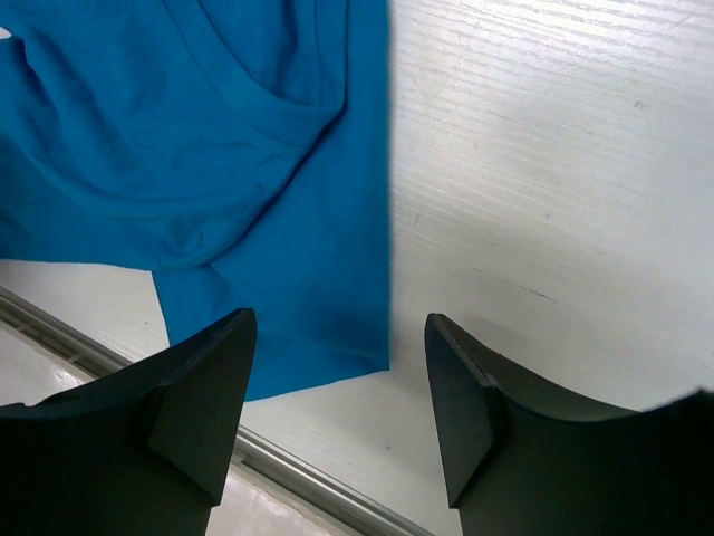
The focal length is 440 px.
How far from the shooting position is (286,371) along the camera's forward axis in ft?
0.814

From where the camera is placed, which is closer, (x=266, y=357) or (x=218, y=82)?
(x=218, y=82)

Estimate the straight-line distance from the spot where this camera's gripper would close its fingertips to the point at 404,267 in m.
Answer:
0.068

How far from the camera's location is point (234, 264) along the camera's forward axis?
0.236m

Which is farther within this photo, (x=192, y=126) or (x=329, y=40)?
(x=192, y=126)

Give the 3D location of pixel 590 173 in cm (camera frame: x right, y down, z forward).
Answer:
(9.1, -3.9, 16.9)

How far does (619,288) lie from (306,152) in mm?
144

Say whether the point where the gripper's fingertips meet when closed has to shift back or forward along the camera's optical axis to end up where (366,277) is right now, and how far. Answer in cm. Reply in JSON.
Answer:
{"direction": "forward", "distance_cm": 6.3}

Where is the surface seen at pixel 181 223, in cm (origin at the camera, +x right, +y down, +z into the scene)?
(-9.0, -2.6, 22.2)

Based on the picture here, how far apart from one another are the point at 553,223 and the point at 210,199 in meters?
0.157

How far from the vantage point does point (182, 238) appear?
9.13 inches

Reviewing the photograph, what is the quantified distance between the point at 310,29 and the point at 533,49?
90 millimetres

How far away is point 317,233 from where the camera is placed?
0.214 metres

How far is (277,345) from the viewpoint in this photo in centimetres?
24.5

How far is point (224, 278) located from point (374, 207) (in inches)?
3.82

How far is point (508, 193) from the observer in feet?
0.596

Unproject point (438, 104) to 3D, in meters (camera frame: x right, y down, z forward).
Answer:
(0.034, -0.071, 0.181)

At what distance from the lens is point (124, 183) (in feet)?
0.723

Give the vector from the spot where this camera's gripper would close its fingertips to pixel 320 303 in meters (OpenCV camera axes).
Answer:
(-0.013, -0.002, 0.077)

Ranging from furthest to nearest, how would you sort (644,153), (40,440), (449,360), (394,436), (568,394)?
(394,436), (644,153), (449,360), (568,394), (40,440)

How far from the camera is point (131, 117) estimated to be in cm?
21.5

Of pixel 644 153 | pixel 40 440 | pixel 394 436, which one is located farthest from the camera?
pixel 394 436

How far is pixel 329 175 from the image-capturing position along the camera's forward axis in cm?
20.1

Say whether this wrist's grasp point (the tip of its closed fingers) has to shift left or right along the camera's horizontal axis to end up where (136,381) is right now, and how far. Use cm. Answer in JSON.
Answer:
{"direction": "left", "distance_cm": 3.7}

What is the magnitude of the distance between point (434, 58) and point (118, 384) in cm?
16.3

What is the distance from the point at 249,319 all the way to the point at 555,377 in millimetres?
139

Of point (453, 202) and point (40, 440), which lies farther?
point (453, 202)
